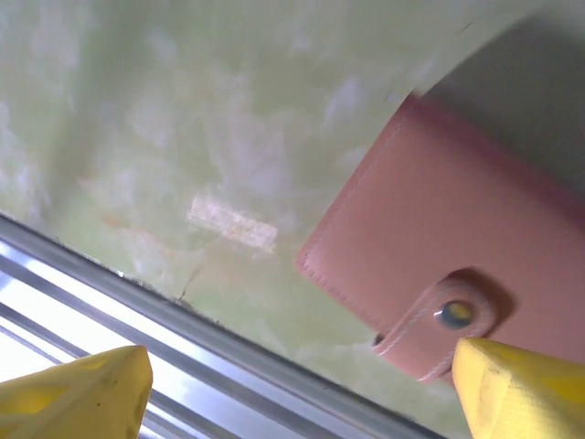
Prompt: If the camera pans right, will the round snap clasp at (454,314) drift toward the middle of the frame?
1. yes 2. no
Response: 1

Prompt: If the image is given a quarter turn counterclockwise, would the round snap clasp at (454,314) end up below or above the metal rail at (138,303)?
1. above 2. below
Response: 1

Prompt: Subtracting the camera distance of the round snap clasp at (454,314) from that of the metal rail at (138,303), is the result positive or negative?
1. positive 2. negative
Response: 1

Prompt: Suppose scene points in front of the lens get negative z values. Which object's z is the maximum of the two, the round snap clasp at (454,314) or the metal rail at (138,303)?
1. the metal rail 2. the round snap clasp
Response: 2

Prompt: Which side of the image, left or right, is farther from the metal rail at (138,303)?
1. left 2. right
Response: 2

